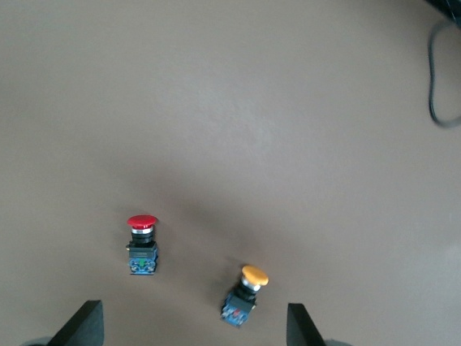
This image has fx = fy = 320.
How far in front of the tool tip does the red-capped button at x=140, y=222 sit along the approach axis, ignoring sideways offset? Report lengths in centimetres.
Roughly 25.2 centimetres.
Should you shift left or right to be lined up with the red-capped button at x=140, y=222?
Left.
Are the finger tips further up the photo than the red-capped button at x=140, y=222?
No.
